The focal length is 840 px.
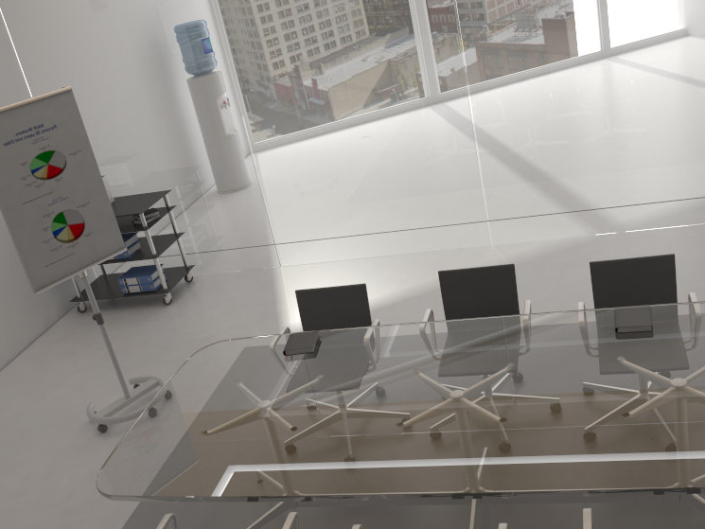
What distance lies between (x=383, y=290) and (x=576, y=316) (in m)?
2.68

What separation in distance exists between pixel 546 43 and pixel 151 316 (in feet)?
12.5

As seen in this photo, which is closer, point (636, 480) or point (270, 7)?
point (636, 480)

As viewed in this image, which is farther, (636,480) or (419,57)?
(419,57)

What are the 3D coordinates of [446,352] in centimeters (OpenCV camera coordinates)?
(44, 42, 394)

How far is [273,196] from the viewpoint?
7222 mm

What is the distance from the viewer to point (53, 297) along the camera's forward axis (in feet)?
24.2

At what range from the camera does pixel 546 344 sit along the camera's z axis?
381 cm

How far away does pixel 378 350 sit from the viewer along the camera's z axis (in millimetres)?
4105

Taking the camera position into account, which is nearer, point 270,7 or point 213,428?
point 213,428

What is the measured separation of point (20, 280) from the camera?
23.0 feet

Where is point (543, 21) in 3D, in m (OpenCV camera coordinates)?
(1.39, -1.77, 6.13)

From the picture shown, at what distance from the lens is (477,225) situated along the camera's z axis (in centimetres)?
690

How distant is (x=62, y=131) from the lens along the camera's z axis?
5.02 m

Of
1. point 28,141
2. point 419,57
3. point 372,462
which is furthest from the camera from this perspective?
point 419,57

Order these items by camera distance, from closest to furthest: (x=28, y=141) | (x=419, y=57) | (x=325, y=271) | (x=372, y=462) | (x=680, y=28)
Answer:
(x=372, y=462), (x=28, y=141), (x=680, y=28), (x=419, y=57), (x=325, y=271)

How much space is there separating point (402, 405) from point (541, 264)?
10.2 ft

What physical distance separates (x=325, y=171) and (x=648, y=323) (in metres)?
3.77

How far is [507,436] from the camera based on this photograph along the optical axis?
10.6 ft

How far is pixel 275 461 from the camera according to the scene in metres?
3.40

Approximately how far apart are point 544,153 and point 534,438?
3.76m

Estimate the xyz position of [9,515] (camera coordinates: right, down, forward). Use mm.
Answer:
(-1942, 1423, 4753)

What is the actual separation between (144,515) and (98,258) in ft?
5.45
